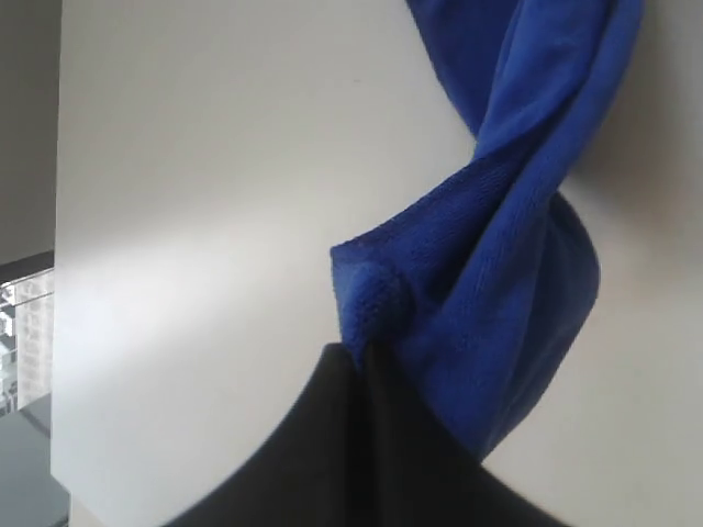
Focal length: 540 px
Looking through the camera, the surface at x=283, y=316 is about 49.4 cm away.
From the viewpoint of this photo, the surface at x=653, y=267 is 31.5 cm away.
In this photo, of the surface at x=389, y=112 and the surface at x=589, y=187, the more distant one is the surface at x=389, y=112.
In this photo, of the surface at x=87, y=421 and the surface at x=29, y=474, the more distant one is the surface at x=29, y=474.
Between the surface at x=653, y=267 and the surface at x=389, y=112, the distance is 19.6 cm.
Between the surface at x=87, y=421 and the surface at x=29, y=474, the distance is 195.6 cm.
